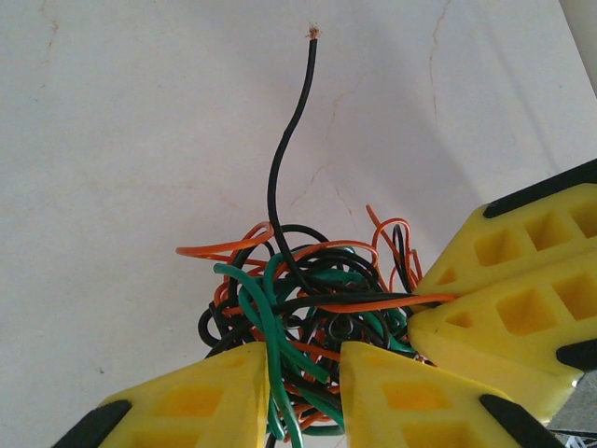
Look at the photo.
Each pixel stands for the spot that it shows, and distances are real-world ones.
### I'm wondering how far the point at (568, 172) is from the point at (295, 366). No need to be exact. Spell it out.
Ninety-one millimetres

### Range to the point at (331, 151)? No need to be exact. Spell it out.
Two hundred forty-six millimetres

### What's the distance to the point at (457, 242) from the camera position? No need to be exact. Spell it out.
One hundred five millimetres

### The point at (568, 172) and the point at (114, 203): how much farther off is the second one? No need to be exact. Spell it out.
Seventy-eight millimetres

